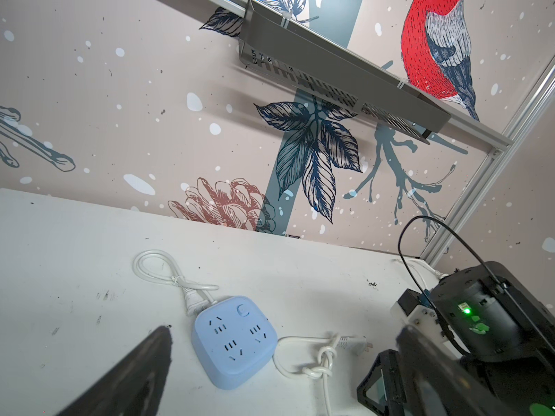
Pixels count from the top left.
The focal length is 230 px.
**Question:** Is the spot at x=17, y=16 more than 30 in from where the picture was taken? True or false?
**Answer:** False.

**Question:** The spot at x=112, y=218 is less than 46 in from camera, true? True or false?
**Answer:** True.

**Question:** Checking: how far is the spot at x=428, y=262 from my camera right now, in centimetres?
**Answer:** 83.9 cm.

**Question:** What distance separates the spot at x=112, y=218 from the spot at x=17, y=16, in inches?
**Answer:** 12.6 in.

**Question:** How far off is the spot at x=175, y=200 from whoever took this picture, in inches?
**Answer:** 21.6 in.

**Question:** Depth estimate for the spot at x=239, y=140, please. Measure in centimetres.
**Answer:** 52.8 cm.

